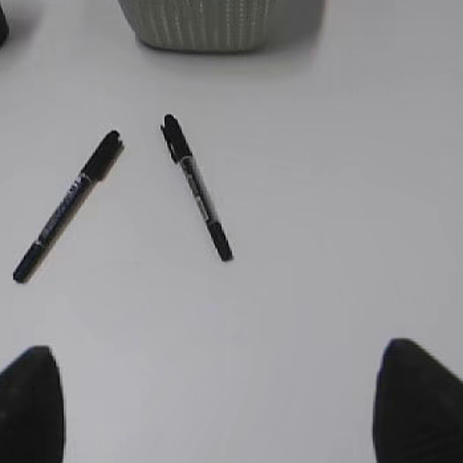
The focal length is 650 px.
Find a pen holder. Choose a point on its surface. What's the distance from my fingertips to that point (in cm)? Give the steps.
Where the fingertips would meet: at (222, 394), depth ≈ 12.1 cm
Pen holder: at (223, 16), depth ≈ 49.5 cm
Forward = object depth - fingertip depth = 49.5 - 12.1 = 37.4 cm
Right of the fingertips ≈ -0.2 cm
Down from the fingertips ≈ -20.8 cm
Straight-line distance = √(forward² + right² + down²) = √(37.4² + (-0.2)² + (-20.8)²) = 42.8 cm
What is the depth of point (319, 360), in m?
0.38
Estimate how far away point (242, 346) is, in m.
0.38
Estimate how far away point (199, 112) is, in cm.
49.8
